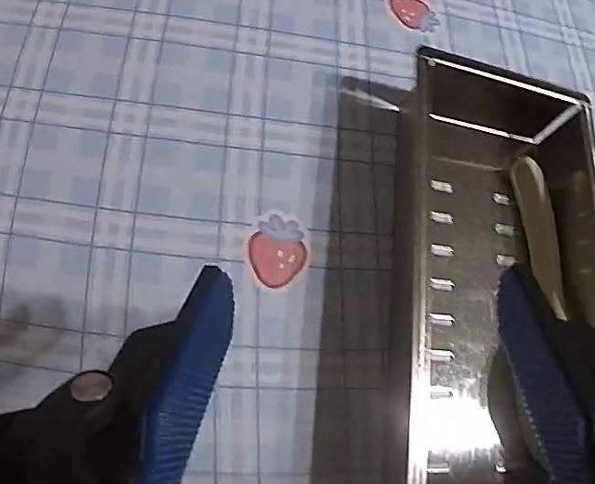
### Relative to the camera, is pixel (159,469) farther off than pixel (68,10)? Write 1 for yes and 0 for no.
0

### Please tell me the depth of pixel (183,434) as seen from the camera. Tell me briefly.
Around 88 mm.

### depth of pixel (79,176)
Tell me briefly.
Depth: 222 mm.

### Length of the straight line joining pixel (350,403) and pixel (159,469)? Tell me briefly.
Somewhere around 154 mm.

### Where along the depth axis is pixel (350,403), counting from the camera? Tell me briefly.
I'd estimate 221 mm.

### What's the straight distance from pixel (68,10) over to pixel (353,401)? Tell me briefly.
Close to 219 mm.

### Is pixel (73,232) nearer than 280 mm to the camera or not? Write 1 for yes and 0 for no.
1

### depth from camera for pixel (353,401)
Tell me briefly.
Somewhere near 221 mm.

